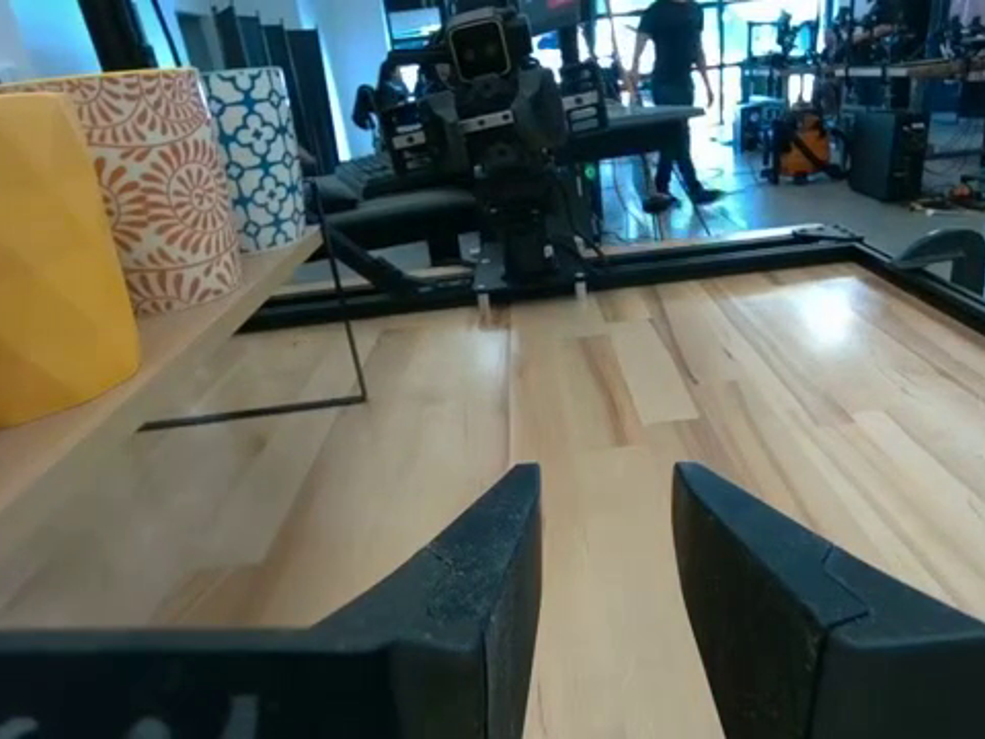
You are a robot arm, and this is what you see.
The end effector points straight at the blue-flowered mug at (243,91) after shifting 18.9cm left and 7.4cm up.
From the viewpoint of this photo, the blue-flowered mug is 38.1cm away.
